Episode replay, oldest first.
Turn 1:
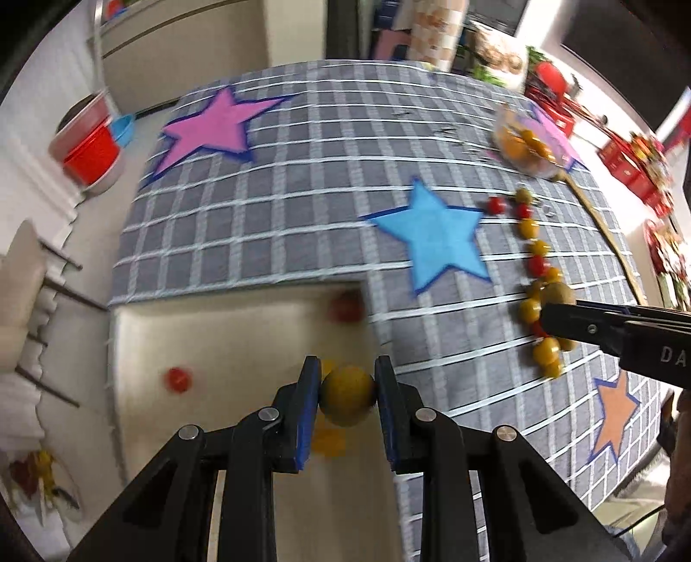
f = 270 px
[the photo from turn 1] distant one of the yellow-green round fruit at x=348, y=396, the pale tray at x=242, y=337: The pale tray.
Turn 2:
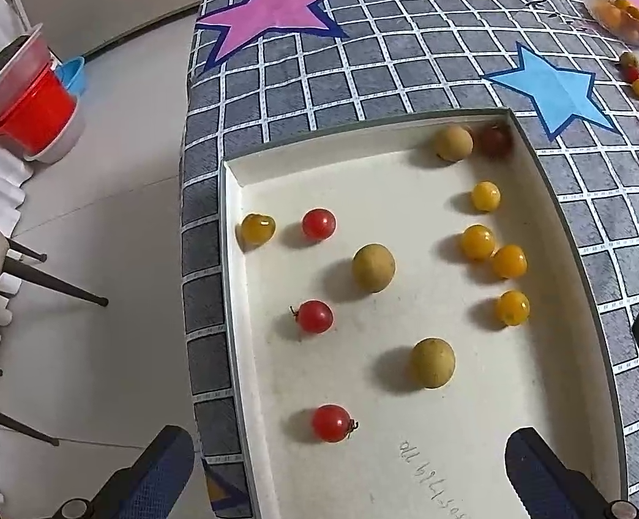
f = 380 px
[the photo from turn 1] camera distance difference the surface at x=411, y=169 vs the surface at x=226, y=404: 89 mm.
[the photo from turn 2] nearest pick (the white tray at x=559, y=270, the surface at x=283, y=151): The white tray at x=559, y=270.
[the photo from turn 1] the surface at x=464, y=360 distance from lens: 198 mm.
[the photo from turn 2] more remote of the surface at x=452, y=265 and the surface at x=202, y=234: The surface at x=202, y=234.
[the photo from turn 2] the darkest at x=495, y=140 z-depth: 240 mm.
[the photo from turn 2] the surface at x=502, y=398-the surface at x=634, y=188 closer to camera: The surface at x=502, y=398.
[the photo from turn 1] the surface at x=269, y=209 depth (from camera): 233 mm.
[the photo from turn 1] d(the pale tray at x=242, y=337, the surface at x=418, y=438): 160 mm.
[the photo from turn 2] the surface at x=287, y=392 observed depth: 215 mm.
